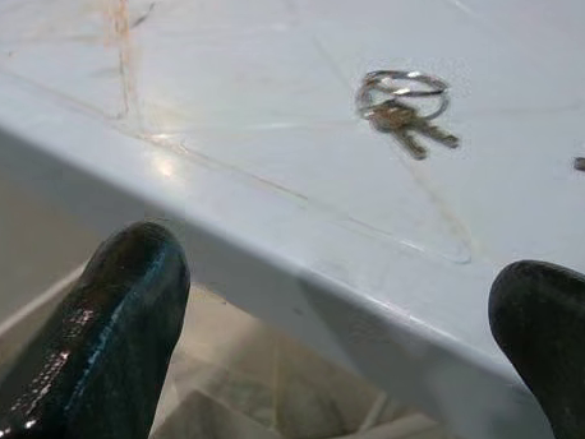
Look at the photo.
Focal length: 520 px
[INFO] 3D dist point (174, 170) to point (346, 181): 7.2 centimeters
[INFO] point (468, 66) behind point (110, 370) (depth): 21.6 centimeters
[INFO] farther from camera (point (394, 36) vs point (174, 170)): point (394, 36)
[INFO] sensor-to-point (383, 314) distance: 16.2 centimeters
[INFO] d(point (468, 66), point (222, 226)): 17.2 centimeters
